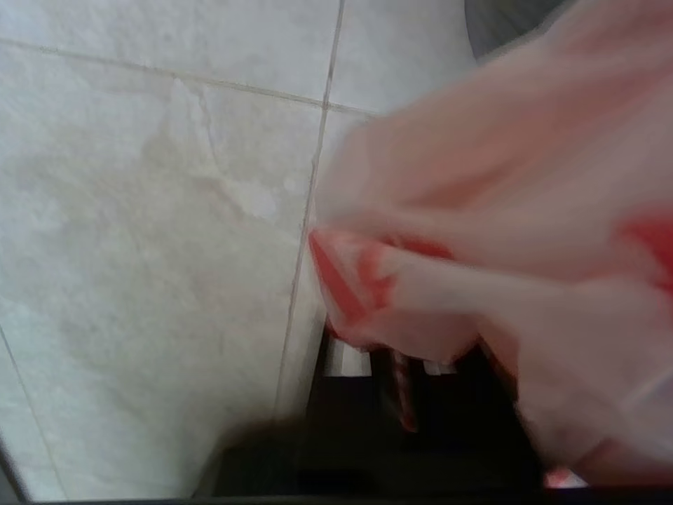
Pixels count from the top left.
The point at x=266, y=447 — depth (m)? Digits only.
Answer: 0.502
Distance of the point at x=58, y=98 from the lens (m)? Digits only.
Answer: 0.343
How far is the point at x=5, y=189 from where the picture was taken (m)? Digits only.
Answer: 0.392
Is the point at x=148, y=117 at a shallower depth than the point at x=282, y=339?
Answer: Yes
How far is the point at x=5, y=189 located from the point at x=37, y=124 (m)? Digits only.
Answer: 0.076
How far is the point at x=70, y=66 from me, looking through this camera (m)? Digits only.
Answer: 0.329
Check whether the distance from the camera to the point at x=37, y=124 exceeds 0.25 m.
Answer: Yes
